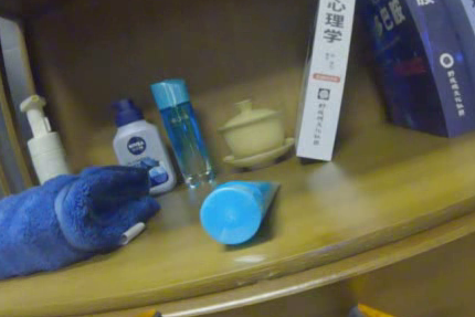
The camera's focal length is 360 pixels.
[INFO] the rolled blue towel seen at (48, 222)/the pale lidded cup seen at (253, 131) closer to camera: the rolled blue towel
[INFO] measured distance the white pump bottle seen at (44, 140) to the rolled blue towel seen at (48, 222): 24.0 cm
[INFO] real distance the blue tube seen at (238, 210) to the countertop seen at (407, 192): 9.0 cm
